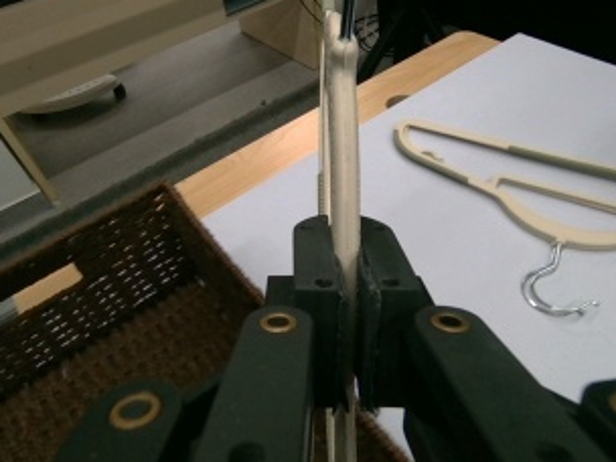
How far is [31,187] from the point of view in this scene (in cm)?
133.8

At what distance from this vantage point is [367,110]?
2.057 ft

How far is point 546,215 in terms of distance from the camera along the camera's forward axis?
45.1 cm

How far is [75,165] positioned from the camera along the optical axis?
1543mm

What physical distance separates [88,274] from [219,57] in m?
1.839

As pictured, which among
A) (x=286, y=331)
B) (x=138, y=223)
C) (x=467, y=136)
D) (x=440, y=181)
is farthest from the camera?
(x=467, y=136)

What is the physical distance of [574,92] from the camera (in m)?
0.585

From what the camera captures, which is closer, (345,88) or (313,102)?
(345,88)

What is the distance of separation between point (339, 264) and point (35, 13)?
55.23 inches

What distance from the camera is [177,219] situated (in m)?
0.355

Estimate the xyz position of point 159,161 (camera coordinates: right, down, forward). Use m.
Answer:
(-0.522, -0.245, 1.518)

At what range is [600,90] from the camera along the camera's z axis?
58.3 cm

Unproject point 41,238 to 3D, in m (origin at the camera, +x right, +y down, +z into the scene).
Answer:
(-0.818, 0.021, 1.316)

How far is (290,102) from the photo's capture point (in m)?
1.693

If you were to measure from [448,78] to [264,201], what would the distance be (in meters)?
0.340

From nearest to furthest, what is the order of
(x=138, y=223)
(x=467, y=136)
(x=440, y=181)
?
(x=138, y=223), (x=440, y=181), (x=467, y=136)

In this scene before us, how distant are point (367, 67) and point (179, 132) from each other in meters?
0.738

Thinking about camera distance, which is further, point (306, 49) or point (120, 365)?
point (306, 49)

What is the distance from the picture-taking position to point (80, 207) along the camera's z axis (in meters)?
1.395

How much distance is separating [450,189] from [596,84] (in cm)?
29.4

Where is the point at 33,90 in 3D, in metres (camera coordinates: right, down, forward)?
(-0.793, -0.407, 1.231)

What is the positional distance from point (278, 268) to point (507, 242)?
225 mm

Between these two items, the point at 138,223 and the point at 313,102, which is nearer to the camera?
the point at 138,223
